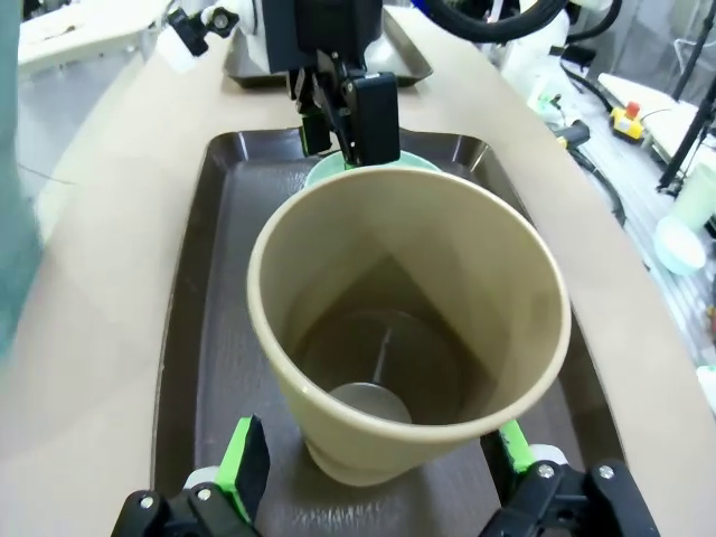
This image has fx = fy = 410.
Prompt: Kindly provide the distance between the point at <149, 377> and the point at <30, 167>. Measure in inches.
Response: roughly 90.8 inches

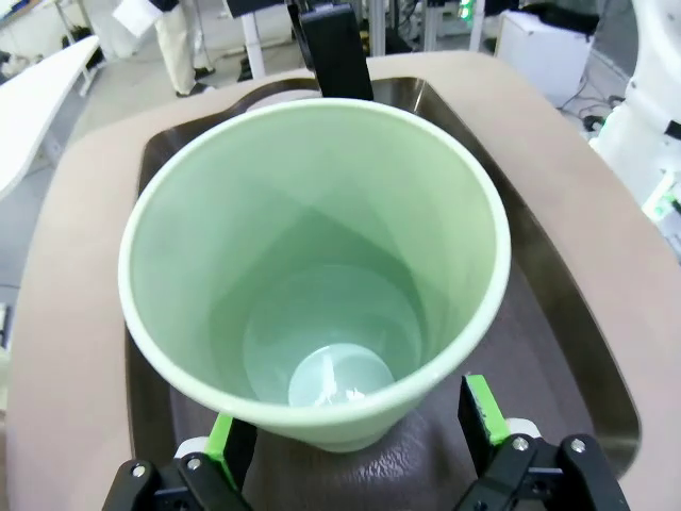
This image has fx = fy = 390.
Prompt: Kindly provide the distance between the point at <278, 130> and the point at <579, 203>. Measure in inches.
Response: roughly 12.0 inches

